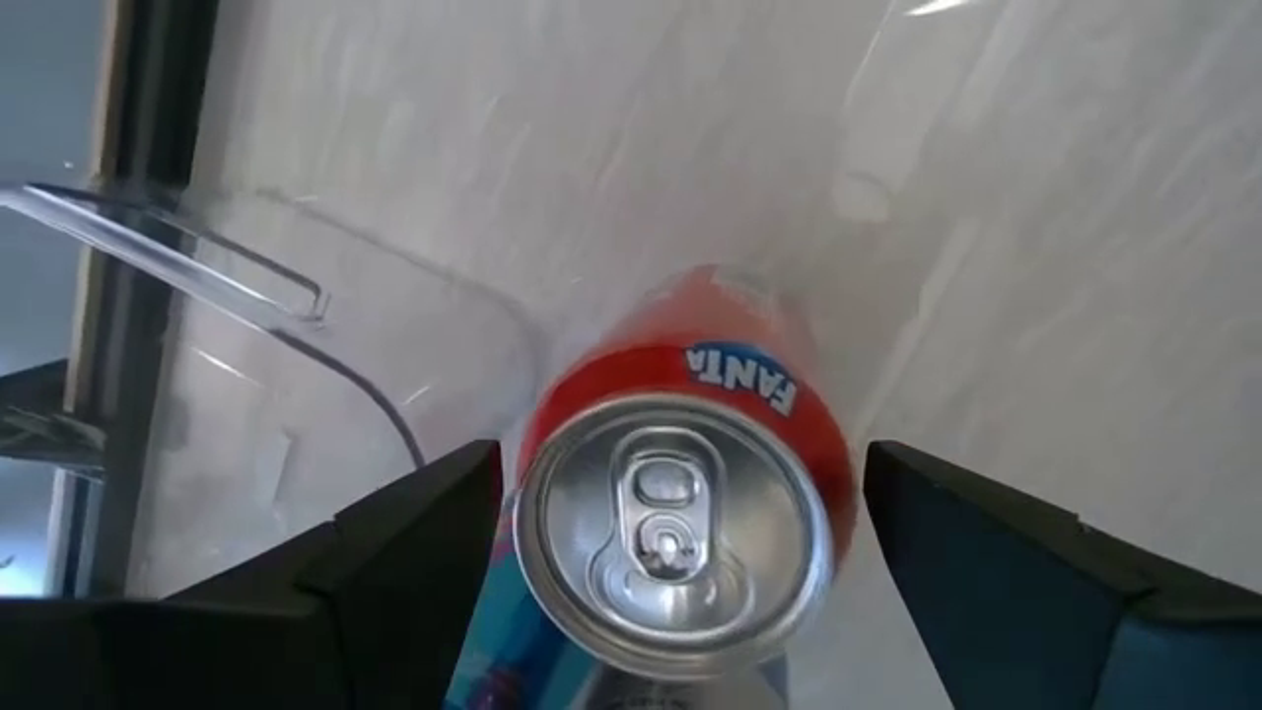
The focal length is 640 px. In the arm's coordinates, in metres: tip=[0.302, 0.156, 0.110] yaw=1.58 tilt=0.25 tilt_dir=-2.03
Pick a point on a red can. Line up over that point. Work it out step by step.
Red can: pixel (679, 523)
Spot straight below the gripper: (694, 471)
Gap right in the image: about 0.000 m
Gap up in the image: about -0.003 m
Image right, in the arm's axes = (cos(yaw), sin(yaw)) = (cos(1.58), sin(1.58)) = (-0.009, 1.000)
Image up, in the arm's axes = (-sin(yaw), cos(yaw)) = (-1.000, -0.009)
Move = gap right * image right + gap up * image up = 0.000 * (-0.009, 1.000) + (-0.003) * (-1.000, -0.009) = (0.003, 0.000) m
Goal = tip + move = (0.302, 0.156) + (0.003, 0.000) = (0.305, 0.156) m
Distance to move = sqrt(0.003^2 + 0.000^2) = 0.003 m
Lined up to begin with (within 0.02 m)? 0.003 < 0.02, so yes
